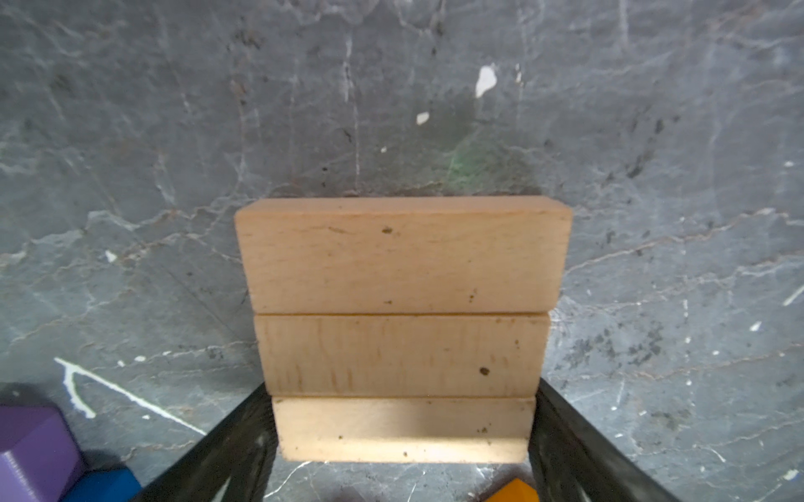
Measured end to end, the tan wood block @ (456, 356) is approximately seven centimetres.
From the lens, the tan wood block @ (456, 356) is about seven centimetres away.
